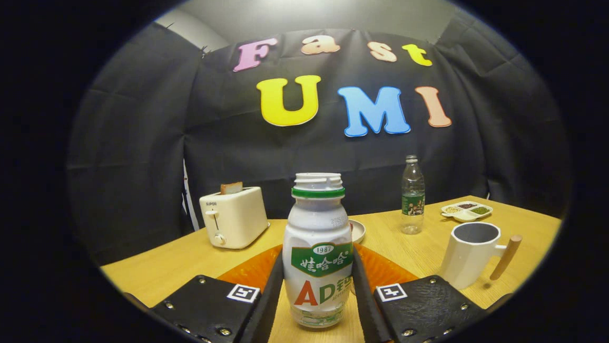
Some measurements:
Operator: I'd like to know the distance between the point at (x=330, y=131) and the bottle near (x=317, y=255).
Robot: 77.4 centimetres
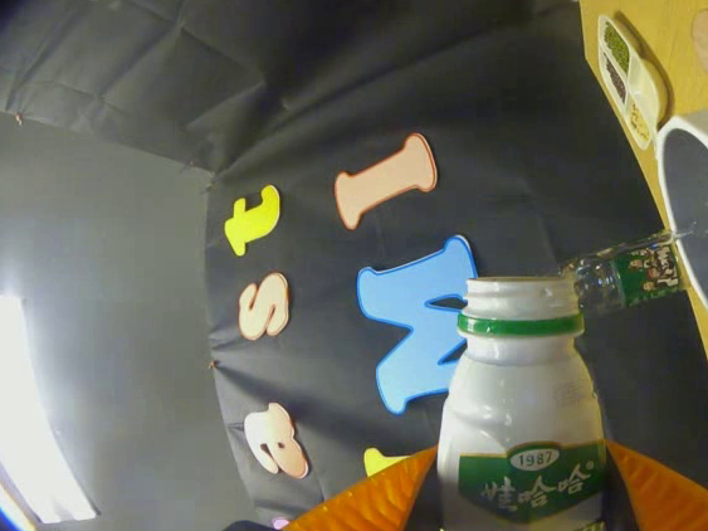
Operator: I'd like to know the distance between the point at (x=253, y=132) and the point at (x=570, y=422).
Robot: 139.7 centimetres
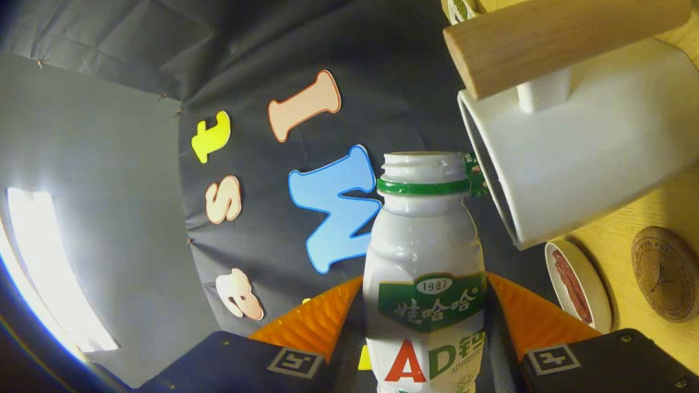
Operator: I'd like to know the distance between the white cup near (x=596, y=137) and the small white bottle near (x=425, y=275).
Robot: 8.0 centimetres
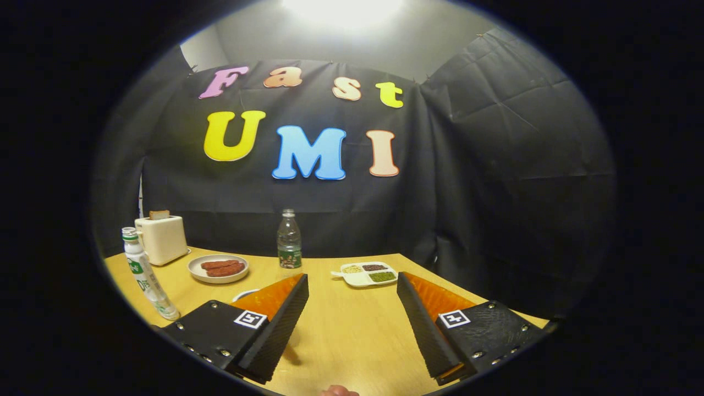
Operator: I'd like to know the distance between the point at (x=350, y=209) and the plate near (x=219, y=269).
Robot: 69.5 centimetres
